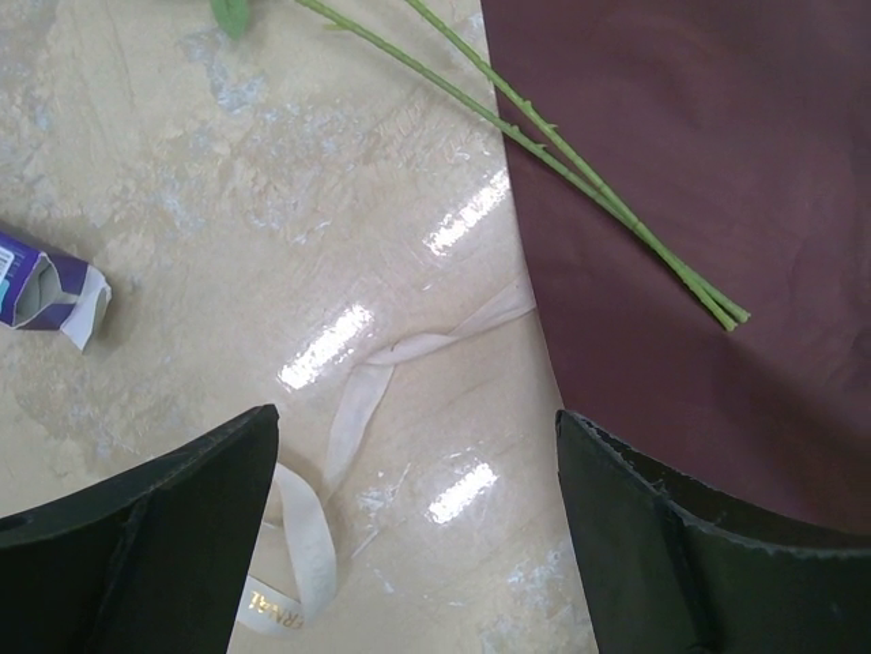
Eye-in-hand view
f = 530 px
In the gripper's forward direction, the gap from the tips to the small purple carton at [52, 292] measures 0.14 m.
Taken left-right from the claw, the small purple carton is located 0.22 m to the left.
